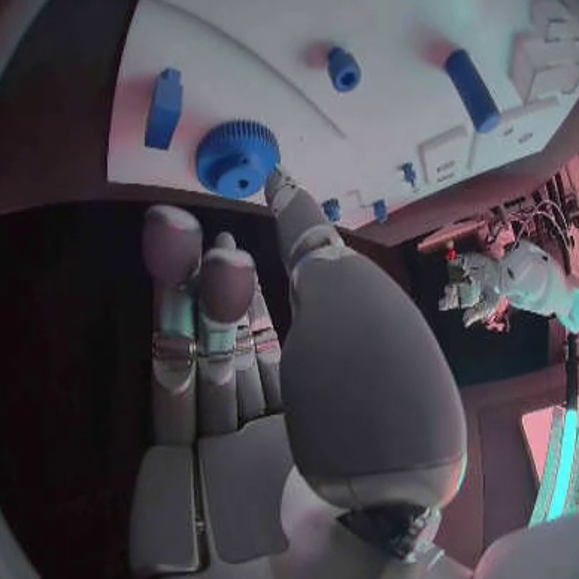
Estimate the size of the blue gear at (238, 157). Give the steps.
True span: about 4.4 cm
Edge pixels: (238, 121), (238, 197)
Span in pixels = 197 - 121 = 76 px
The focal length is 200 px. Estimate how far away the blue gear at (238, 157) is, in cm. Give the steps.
Depth = focal length * true span / span in pixels = 200 * 4.4 / 76 = 11.6 cm
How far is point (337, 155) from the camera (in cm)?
16.0
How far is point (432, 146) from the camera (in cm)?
15.3
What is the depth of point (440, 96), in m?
0.09
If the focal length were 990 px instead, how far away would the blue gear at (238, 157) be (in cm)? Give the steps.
Depth = focal length * true span / span in pixels = 990 * 4.4 / 76 = 57.3 cm
